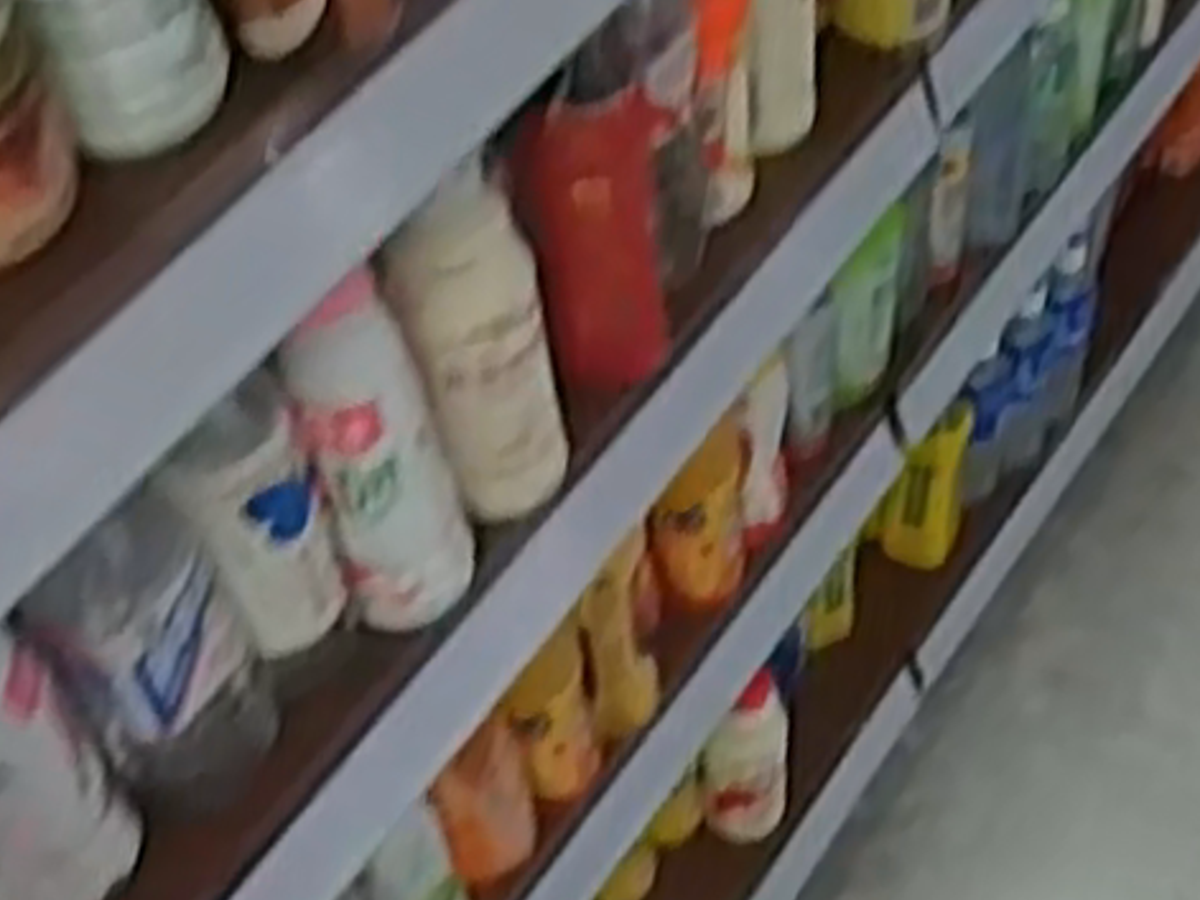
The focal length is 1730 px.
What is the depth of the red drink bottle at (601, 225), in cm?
83.1
